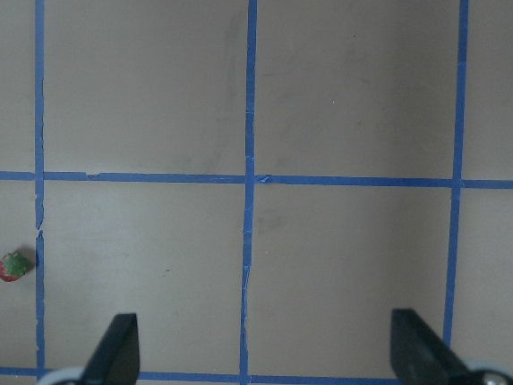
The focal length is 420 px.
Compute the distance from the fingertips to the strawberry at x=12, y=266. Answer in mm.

395 millimeters.

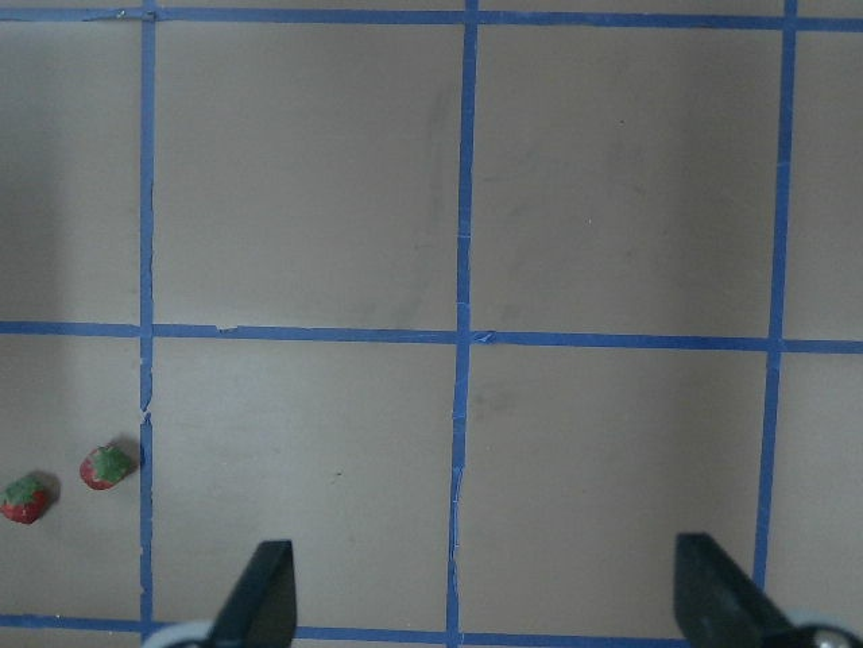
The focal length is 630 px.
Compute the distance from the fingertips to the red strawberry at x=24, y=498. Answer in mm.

447 millimeters.

